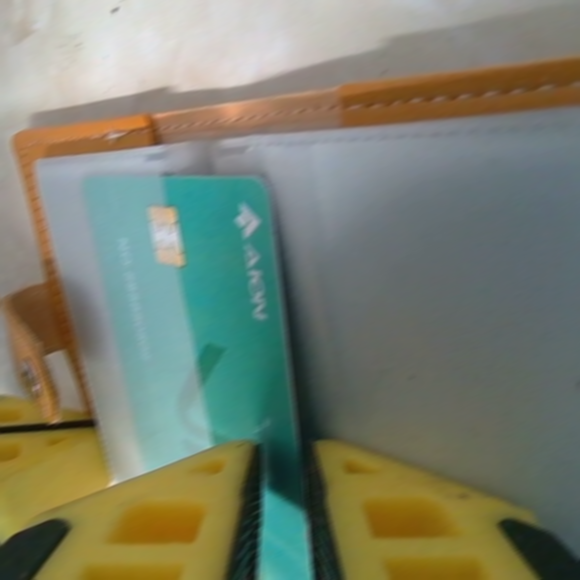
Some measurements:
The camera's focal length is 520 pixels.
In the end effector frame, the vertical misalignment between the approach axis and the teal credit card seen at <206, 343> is 19mm up.
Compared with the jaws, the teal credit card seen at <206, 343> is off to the left.
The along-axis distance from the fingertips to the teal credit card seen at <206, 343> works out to 11mm.
